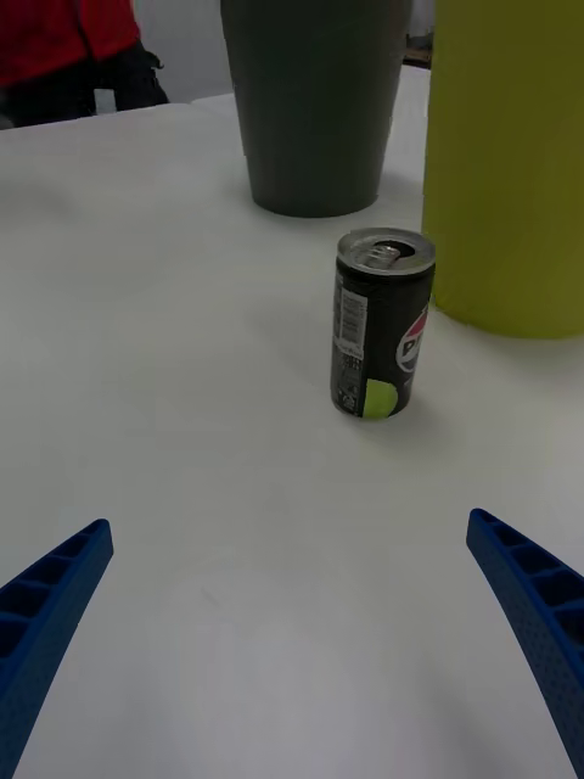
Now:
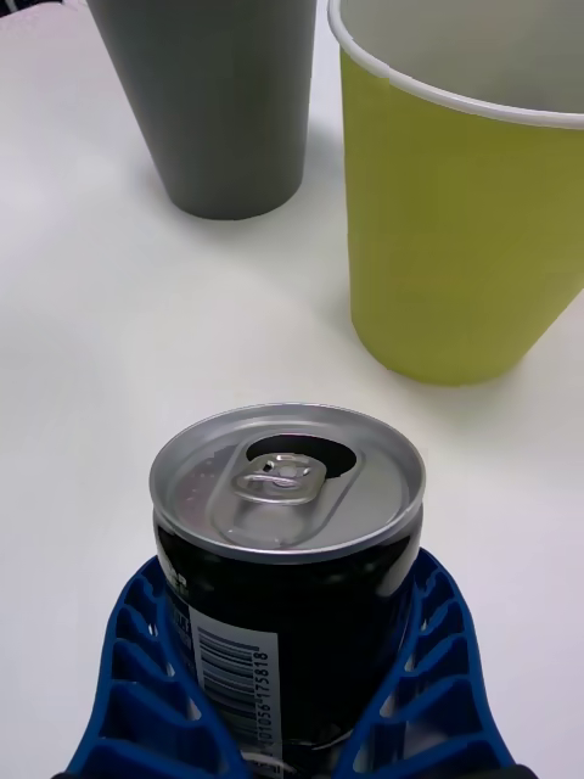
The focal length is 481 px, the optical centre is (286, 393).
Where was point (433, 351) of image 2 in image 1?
[506, 282]
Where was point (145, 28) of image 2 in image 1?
[266, 24]
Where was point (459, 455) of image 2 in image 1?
[533, 390]
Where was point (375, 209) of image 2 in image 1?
[458, 109]
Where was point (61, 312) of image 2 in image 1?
[140, 257]
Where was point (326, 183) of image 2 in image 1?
[398, 203]
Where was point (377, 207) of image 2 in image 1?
[461, 104]
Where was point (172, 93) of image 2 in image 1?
[277, 85]
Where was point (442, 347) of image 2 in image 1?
[515, 275]
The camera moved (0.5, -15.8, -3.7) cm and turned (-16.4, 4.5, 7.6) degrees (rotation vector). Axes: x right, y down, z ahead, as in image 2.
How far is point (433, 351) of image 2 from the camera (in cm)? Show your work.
In image 1: (506, 282)
Lens distortion: small
Corrected for the turn = (506, 282) rotated by (16.4, -4.5, -7.6) degrees = (458, 99)
Parallax in y = 99 - 351 = -252 px
Pixels from centre = 99 - 393 = -294 px
Depth = (focal length * move down - pixels from centre * move ahead) / parallax = (481 * (-15.8) - (-294) * (-3.7)) / (-252) = (-7599.8 - 1087.8) / (-252) = -8687.6 / (-252) = 34.5 cm
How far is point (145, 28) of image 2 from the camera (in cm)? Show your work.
In image 1: (266, 24)
Lens distortion: too large to triangulate
Depth by eye: about 34.1 cm
